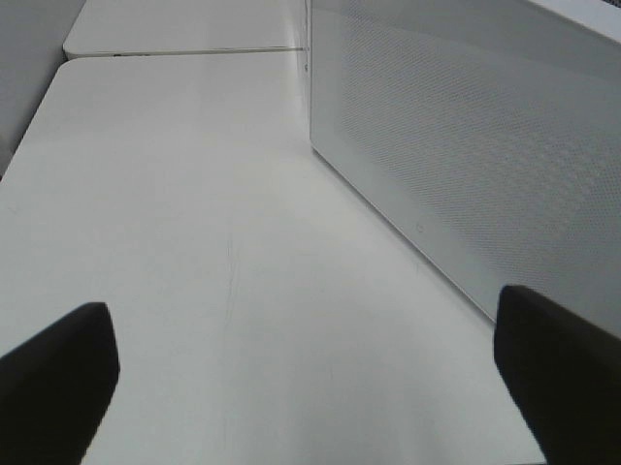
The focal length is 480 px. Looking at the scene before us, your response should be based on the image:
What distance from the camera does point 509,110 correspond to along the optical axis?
28.8cm

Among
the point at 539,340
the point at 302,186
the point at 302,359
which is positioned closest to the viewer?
the point at 539,340

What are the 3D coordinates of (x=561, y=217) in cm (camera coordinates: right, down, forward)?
(15.1, 0.4, 28.8)

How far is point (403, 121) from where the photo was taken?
14.87 inches

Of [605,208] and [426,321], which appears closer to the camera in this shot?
[605,208]

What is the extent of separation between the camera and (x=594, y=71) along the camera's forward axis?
0.774 ft

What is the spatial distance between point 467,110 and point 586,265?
12.0 cm

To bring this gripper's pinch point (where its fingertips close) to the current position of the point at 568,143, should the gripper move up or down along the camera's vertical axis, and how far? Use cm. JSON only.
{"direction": "up", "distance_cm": 6.9}

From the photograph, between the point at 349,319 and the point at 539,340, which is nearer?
the point at 539,340

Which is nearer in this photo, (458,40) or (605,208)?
(605,208)

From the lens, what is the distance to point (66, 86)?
2.060ft

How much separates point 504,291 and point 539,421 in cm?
2.9

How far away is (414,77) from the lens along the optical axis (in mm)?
347

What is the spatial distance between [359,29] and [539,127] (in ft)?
0.55

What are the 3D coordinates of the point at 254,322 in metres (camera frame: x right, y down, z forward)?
(-0.045, 0.092, 0.396)

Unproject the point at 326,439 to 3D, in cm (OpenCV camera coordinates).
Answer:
(1.2, 15.8, 33.4)

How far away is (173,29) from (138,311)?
48.3 centimetres

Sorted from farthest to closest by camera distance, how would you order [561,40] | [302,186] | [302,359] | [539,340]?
[302,186]
[302,359]
[561,40]
[539,340]

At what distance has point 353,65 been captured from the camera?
0.40 metres

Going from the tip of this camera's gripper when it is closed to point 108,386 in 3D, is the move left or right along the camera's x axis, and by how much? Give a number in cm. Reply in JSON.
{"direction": "left", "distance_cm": 4.8}

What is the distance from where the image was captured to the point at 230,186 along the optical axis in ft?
1.65

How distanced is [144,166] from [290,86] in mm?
217

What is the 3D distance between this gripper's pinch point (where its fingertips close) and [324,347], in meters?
0.27

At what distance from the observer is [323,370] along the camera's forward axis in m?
0.37

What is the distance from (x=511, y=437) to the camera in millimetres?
334

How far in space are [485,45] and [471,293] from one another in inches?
8.09

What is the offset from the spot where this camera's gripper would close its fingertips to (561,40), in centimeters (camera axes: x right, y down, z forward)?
(12.7, -11.8, 12.3)
